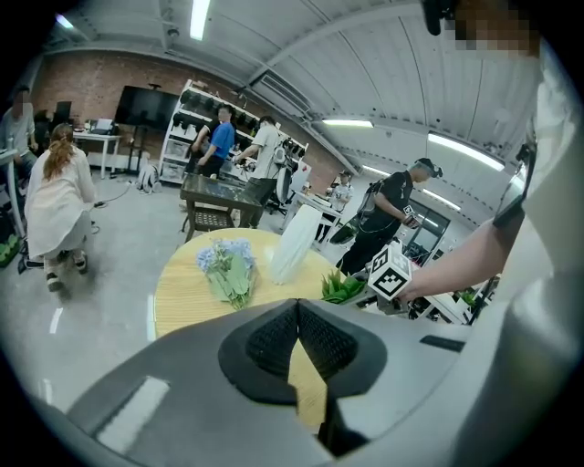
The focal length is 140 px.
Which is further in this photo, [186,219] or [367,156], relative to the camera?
[367,156]

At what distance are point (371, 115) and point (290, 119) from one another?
215.4 cm

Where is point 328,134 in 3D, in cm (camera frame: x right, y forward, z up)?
(114.8, 389.5, 317.3)

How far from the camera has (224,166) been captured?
2506 millimetres

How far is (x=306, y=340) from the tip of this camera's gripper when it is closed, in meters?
0.038

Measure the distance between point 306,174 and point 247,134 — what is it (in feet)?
6.346

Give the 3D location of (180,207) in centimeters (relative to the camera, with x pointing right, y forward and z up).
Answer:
(-171.7, 173.2, 36.5)

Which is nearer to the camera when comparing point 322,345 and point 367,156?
point 322,345

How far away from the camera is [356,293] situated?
1.066ft

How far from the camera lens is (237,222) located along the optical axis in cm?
213.3

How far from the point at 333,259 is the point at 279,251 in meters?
2.353

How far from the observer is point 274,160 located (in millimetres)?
1488

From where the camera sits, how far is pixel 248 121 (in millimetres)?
2276

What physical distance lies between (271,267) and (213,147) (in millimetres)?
2063

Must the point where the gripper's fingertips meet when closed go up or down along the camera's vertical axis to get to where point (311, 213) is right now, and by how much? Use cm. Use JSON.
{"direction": "up", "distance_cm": 9.1}

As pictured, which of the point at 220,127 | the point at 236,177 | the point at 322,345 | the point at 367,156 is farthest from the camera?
the point at 367,156

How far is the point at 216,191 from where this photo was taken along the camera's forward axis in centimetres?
99.5

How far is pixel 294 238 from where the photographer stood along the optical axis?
0.305m

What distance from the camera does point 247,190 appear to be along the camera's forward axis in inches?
63.00

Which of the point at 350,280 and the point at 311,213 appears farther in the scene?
the point at 350,280

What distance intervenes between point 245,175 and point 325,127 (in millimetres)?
2853

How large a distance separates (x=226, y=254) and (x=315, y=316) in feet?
0.706

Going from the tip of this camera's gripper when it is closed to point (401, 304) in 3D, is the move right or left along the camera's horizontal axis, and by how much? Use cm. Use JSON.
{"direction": "right", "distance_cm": 25.3}

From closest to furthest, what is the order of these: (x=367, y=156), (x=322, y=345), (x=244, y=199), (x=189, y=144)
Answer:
(x=322, y=345) < (x=244, y=199) < (x=189, y=144) < (x=367, y=156)

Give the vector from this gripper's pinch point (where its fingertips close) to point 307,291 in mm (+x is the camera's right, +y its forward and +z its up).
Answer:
(30, 268, -120)

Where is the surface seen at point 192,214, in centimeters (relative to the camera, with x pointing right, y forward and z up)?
(-76.1, 90.6, 12.7)

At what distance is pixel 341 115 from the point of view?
2.597 meters
